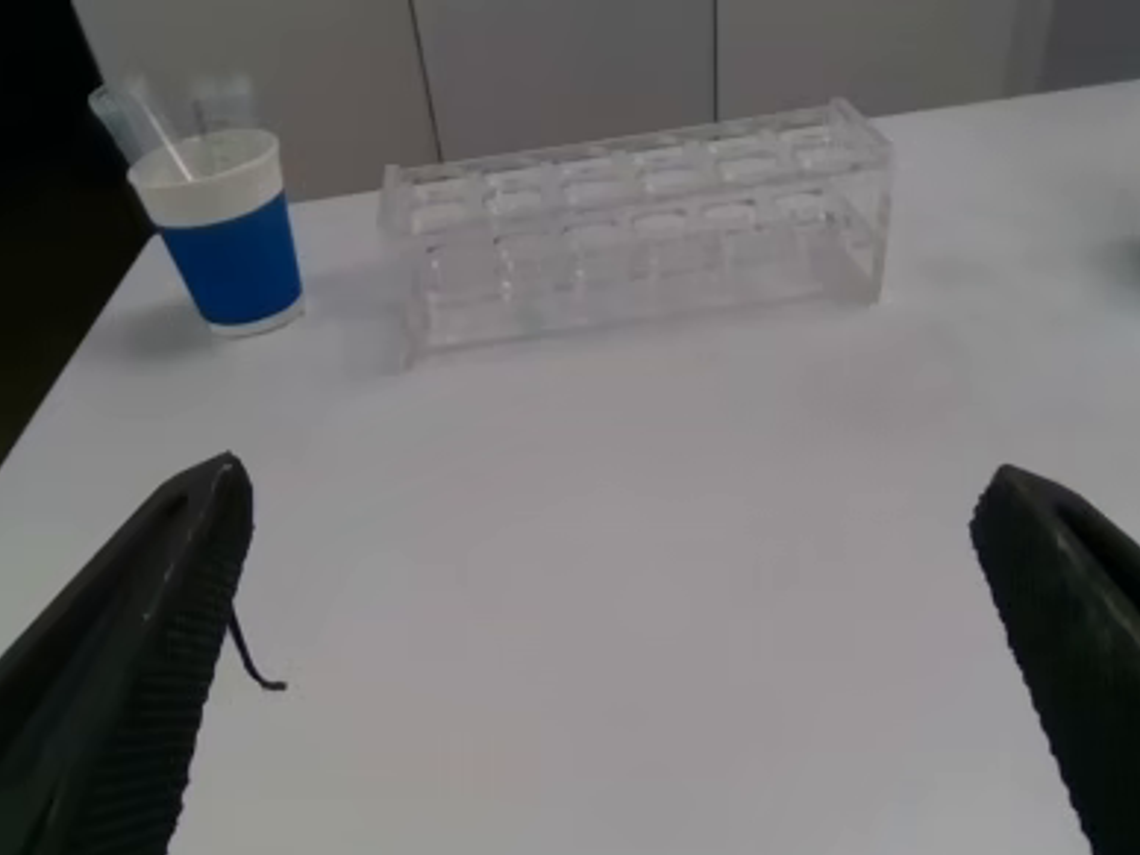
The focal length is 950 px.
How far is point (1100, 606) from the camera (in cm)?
9.1
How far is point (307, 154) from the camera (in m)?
1.297
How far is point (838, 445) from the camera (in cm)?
38.7
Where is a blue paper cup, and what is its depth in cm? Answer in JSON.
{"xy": [218, 210], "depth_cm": 47.6}
